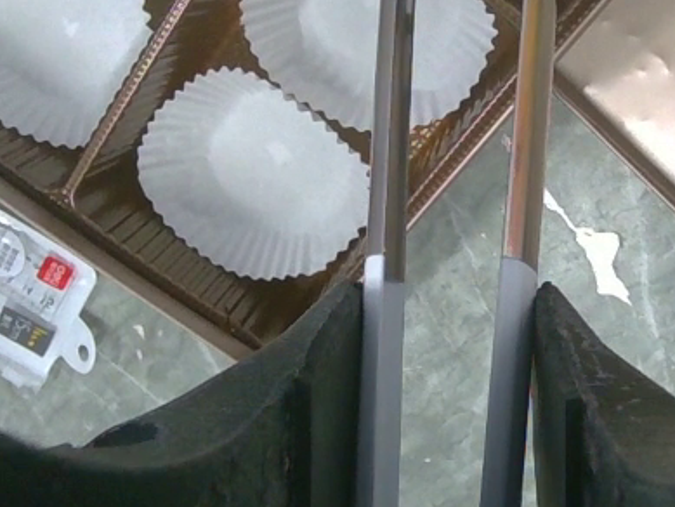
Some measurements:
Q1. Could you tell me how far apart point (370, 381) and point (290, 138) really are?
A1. about 6.7 in

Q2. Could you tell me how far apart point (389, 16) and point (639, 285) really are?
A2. about 7.9 in

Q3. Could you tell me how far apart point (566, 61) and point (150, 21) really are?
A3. about 5.9 in

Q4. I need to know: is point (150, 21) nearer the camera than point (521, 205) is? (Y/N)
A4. N

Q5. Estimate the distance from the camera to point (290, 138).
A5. about 11.3 in

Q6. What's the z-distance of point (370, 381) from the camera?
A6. about 5.1 in

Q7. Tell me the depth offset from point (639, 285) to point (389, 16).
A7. about -6.0 in

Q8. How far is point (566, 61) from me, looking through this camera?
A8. about 10.3 in

